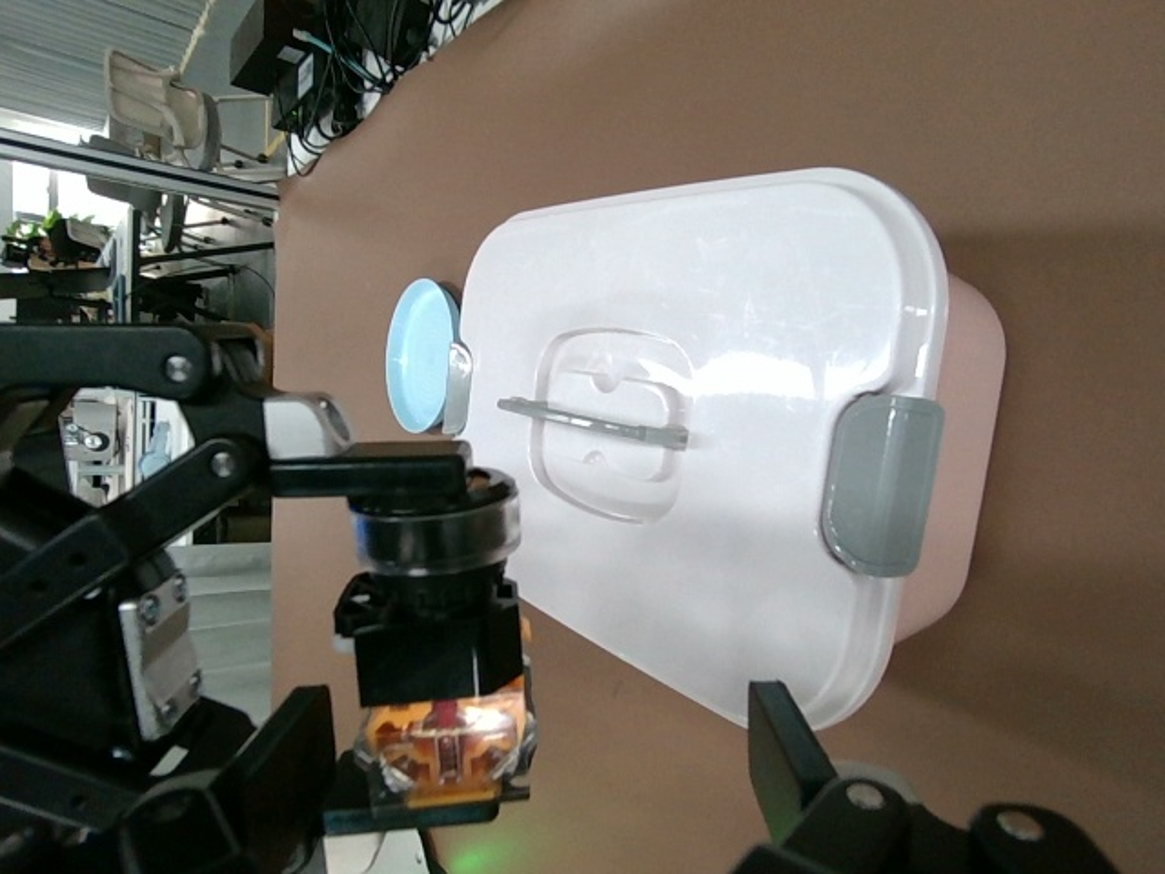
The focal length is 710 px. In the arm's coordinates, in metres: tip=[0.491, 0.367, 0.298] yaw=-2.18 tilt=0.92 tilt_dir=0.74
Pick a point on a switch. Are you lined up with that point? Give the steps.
Switch: pixel (439, 685)
Where the gripper would land if lowered straight down: (540, 696)
Gap right in the picture ≈ 0.013 m, after correcting for the viewing angle (in raw pixels, the point is left of the landing spot)
Gap up in the picture ≈ 0.011 m
Picture right, in the arm's axes = (cos(yaw), sin(yaw)) = (cos(-2.18), sin(-2.18)) = (-0.572, -0.820)
Picture up, in the arm's axes = (-sin(yaw), cos(yaw)) = (0.820, -0.572)
Move = gap right × picture right + gap up × picture up = 0.013 × (-0.572, -0.820) + 0.011 × (0.820, -0.572) = (0.002, -0.017) m
Goal = tip + move = (0.491, 0.367) + (0.002, -0.017) = (0.493, 0.350) m
Distance to move = √(0.002² + (-0.017)²) = 0.017 m
Lined up (within 0.02 m)? 0.017 < 0.02, so yes
